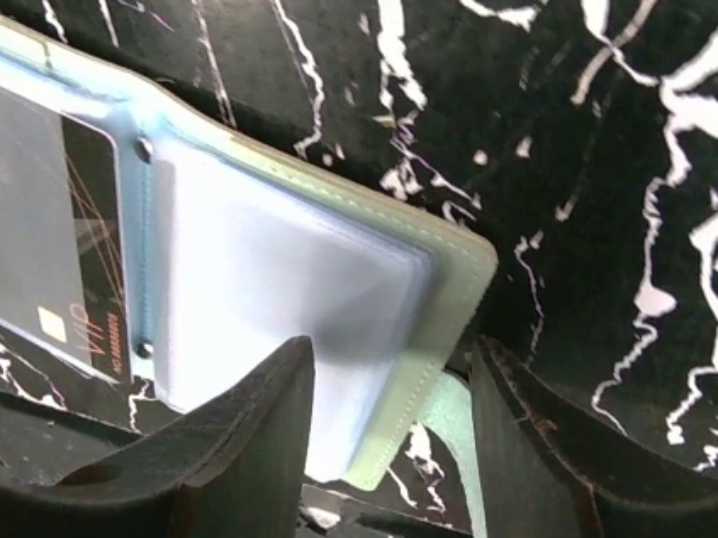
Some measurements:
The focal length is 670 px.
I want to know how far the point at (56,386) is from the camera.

24.4 cm

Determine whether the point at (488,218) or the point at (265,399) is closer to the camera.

the point at (265,399)

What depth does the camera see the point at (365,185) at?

13.5 cm

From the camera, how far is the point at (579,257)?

12.5 cm

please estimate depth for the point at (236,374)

17.4 cm

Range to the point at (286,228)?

13.7 cm

